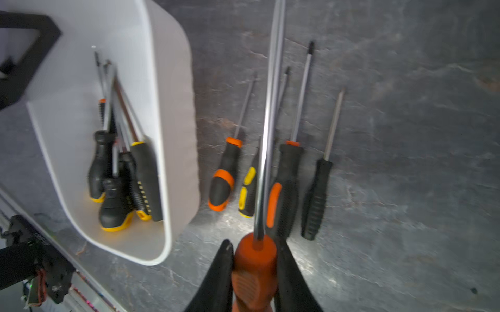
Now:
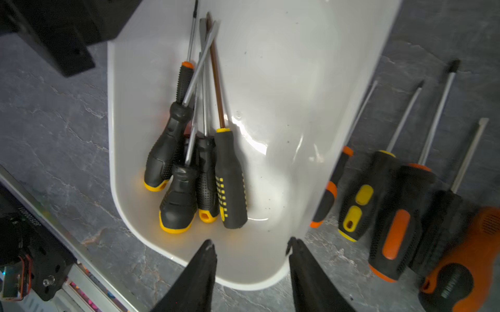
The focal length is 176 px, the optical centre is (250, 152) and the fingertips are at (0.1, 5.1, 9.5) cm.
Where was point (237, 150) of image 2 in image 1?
[153, 157]
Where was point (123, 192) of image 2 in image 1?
[72, 206]
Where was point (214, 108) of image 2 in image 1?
[127, 128]
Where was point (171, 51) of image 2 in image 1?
[89, 94]
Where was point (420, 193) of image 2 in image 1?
[287, 165]
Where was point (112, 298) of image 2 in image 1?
[102, 297]
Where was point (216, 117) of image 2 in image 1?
[129, 134]
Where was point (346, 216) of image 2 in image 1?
[239, 197]
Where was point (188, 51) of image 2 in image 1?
[102, 91]
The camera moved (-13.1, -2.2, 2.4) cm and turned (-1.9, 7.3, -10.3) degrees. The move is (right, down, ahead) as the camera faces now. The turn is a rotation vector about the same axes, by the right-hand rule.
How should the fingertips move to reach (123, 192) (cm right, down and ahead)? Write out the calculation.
Same point in image 1: (72, 206)
Lens distortion: small
With the camera's turn undone = (72, 206) rotated by (1.9, -7.3, 10.3) degrees = (13, 168)
Parallax in x = 13 - 123 = -110 px
Pixels from centre = 13 - 250 = -237 px
Depth = (focal length * move right - pixels from centre * move ahead) / parallax = (176 * (-13.1) - (-237) * 2.4) / (-110) = (-2305.6 - (-568.8)) / (-110) = -1736.8 / (-110) = 15.8 cm
Right of the camera: about -11.5 cm
Down from the camera: about 3.4 cm
Offset = (right, down, depth) - fingertips = (-11.5, 3.4, 15.8) - (0.1, 5.1, 9.5) = (-11.6, -1.7, 6.3) cm
Between the fingers? no
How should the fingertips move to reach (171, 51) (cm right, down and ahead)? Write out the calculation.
Same point in image 1: (89, 94)
Lens distortion: small
With the camera's turn undone = (89, 94) rotated by (1.9, -7.3, 10.3) degrees = (56, 44)
Parallax in x = 56 - 171 = -115 px
Pixels from centre = 56 - 250 = -194 px
Depth = (focal length * move right - pixels from centre * move ahead) / parallax = (176 * (-13.1) - (-194) * 2.4) / (-115) = (-2305.6 - (-465.6)) / (-115) = -1840 / (-115) = 16.0 cm
Right of the camera: about -7.2 cm
Down from the camera: about -8.6 cm
Offset = (right, down, depth) - fingertips = (-7.2, -8.6, 16.0) - (0.1, 5.1, 9.5) = (-7.3, -13.7, 6.5) cm
Between the fingers? no
